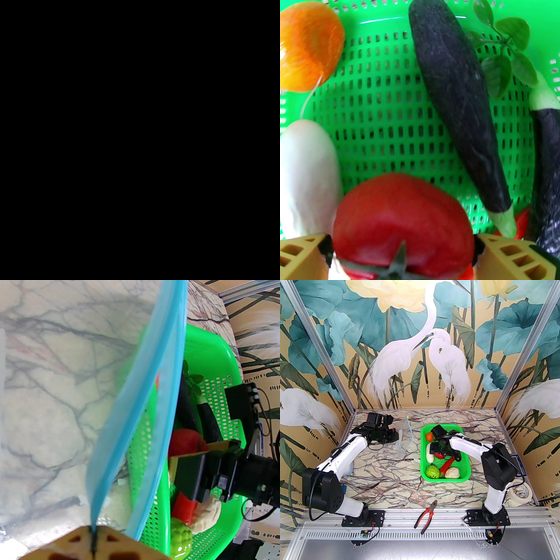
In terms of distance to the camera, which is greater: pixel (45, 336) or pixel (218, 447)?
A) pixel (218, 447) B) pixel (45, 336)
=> A) pixel (218, 447)
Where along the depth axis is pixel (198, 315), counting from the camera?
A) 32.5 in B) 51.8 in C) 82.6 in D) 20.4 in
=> D) 20.4 in
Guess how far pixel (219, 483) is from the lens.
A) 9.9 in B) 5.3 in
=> A) 9.9 in
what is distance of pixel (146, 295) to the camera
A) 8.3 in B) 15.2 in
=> B) 15.2 in
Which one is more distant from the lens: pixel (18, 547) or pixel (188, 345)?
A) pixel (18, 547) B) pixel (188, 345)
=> B) pixel (188, 345)
